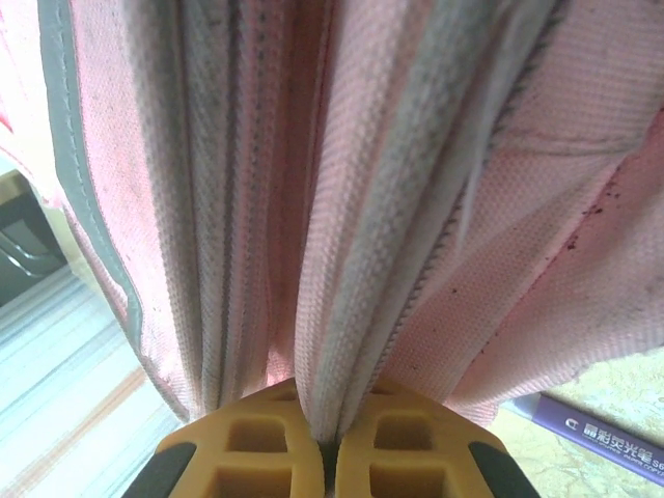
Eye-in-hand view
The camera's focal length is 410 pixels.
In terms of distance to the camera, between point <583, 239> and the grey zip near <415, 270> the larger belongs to point <583, 239>.
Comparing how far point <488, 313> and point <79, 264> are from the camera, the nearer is point <488, 313>.
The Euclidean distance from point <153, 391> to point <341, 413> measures 806 mm.
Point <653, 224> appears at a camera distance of 76 mm.
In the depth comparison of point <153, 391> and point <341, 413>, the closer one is point <341, 413>.
